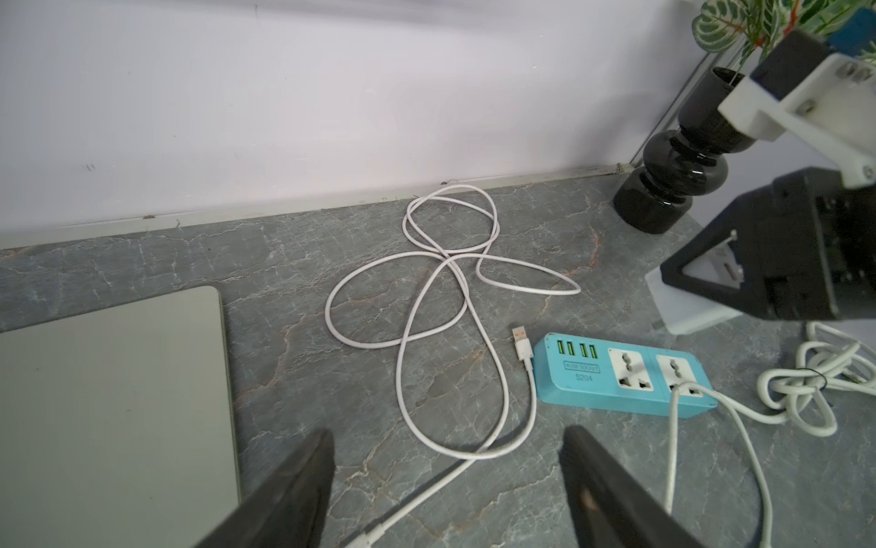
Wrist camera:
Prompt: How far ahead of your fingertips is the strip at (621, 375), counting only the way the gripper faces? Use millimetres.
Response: 138 mm

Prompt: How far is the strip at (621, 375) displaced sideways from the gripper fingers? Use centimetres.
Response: right 15.8 cm

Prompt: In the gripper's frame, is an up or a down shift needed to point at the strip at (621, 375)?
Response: down

